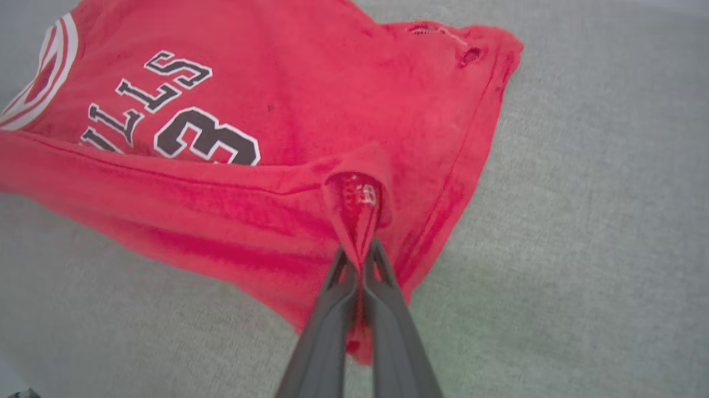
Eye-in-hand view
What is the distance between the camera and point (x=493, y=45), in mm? Approximately 185 mm
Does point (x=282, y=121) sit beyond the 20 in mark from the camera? No
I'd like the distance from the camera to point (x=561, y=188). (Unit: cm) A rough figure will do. Approximately 17 cm
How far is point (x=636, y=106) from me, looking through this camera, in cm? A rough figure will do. Approximately 18 cm
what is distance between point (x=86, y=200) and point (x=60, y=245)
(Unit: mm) Approximately 68 mm
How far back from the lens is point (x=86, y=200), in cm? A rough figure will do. Approximately 17 cm
